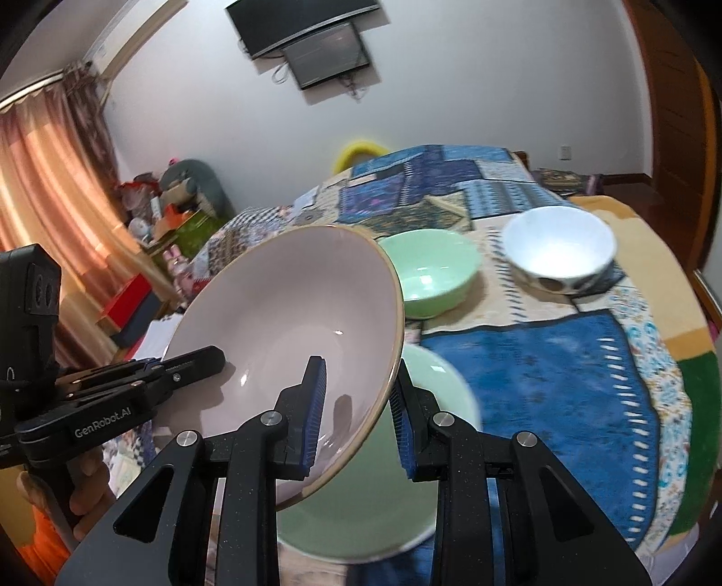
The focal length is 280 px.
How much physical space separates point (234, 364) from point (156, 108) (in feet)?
6.90

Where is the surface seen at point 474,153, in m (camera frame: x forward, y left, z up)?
(0.649, -0.337, 0.408)

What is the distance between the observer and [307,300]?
0.18m

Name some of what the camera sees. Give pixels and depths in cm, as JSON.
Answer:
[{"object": "pale green dish", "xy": [384, 509], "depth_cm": 14.4}, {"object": "green bowl", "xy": [428, 274], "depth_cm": 34.5}]

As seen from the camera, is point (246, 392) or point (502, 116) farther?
point (502, 116)

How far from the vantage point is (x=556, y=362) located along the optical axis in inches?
7.39

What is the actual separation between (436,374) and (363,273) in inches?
4.56

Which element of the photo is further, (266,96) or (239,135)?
(239,135)

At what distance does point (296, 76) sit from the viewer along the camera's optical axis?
1.07 meters

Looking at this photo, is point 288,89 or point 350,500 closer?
point 350,500

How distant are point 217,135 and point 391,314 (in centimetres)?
184.7

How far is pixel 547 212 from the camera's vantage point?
289mm

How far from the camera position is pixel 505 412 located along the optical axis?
180 mm

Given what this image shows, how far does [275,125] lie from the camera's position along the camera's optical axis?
4.393 ft

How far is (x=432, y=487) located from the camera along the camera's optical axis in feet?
0.47

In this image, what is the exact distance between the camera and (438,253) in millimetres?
336

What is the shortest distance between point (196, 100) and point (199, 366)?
187.6 centimetres

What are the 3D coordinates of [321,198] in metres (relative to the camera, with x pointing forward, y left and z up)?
(0.845, 0.101, 0.323)
